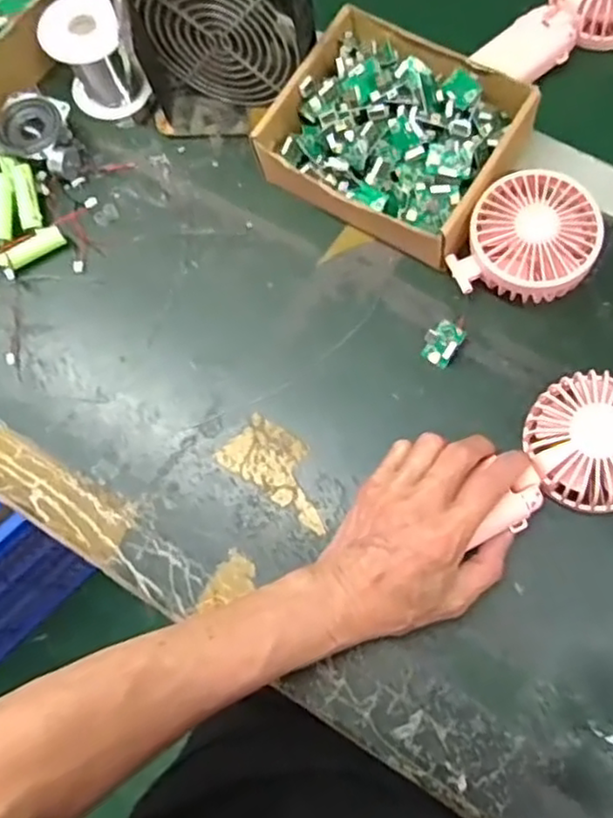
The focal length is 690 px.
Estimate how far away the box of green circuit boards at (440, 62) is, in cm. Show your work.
Endpoints: (295, 71), (503, 175)
Physical size ≈ 17.1 cm
Size in pixels = √((503 − 295)² + (175 − 71)²) = 233 px
Depth = focal length × physical size / size in pixels = 690 × 17.1 / 233 = 50.6 cm
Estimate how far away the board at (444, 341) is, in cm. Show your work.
Endpoints: (455, 323), (429, 362)
Physical size ≈ 3.3 cm
Size in pixels = √((455 − 429)² + (362 − 323)²) = 47 px
Depth = focal length × physical size / size in pixels = 690 × 3.3 / 47 = 48.4 cm
